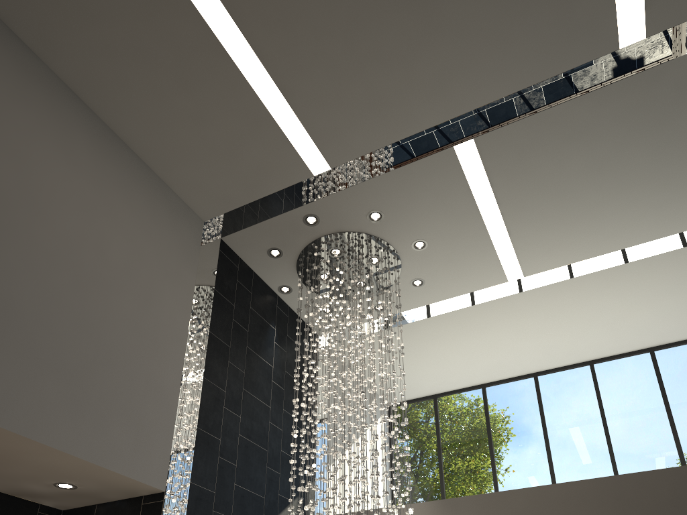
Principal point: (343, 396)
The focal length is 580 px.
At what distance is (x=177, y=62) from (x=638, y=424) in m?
7.53

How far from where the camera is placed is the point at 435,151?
5.65 meters

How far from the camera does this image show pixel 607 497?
6.14m

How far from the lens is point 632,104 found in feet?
17.0

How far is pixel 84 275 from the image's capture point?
475 centimetres

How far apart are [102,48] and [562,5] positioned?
3670mm

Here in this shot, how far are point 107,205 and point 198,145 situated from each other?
3.59 ft

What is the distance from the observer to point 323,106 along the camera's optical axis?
5210 mm

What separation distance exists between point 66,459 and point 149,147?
10.3ft

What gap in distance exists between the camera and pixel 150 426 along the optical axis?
5.07 m

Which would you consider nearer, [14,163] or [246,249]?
[14,163]

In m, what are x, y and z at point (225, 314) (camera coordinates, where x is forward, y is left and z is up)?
(6.49, 1.32, 0.92)

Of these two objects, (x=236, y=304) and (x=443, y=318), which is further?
(x=443, y=318)

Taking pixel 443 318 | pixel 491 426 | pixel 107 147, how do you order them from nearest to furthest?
pixel 107 147 → pixel 443 318 → pixel 491 426

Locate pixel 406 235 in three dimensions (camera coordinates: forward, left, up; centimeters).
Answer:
(669, -73, 186)

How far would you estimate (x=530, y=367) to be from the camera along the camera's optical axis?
9.43 m

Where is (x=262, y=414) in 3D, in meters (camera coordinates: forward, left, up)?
(6.74, 0.94, -0.21)

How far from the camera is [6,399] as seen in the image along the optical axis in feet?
12.8

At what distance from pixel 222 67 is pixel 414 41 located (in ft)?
5.30

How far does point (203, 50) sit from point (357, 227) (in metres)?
2.43

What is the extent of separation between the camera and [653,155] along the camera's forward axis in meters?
5.69

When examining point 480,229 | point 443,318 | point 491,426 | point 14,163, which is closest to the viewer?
point 14,163

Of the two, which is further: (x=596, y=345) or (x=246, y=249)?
(x=596, y=345)
